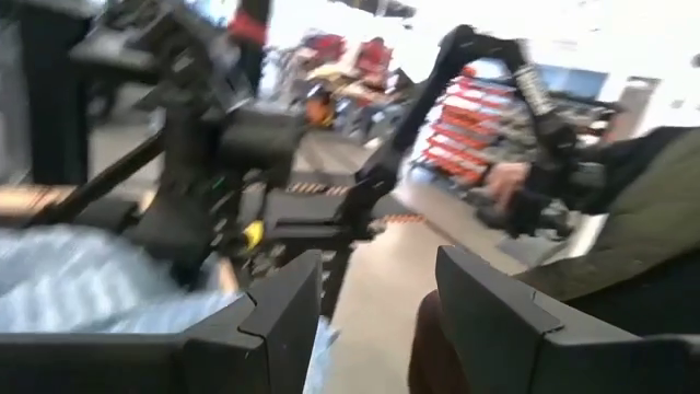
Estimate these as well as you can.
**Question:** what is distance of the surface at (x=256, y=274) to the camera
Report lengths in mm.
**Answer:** It's roughly 581 mm from the lens.

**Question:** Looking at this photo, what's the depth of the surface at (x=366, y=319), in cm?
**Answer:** The depth is 154 cm.

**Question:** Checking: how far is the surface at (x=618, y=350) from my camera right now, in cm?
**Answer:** About 4 cm from the camera.

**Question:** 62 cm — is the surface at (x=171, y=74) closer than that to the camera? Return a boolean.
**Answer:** true

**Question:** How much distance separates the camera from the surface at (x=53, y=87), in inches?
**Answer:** Somewhere near 29 in.

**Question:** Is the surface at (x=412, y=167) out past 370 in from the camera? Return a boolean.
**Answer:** false

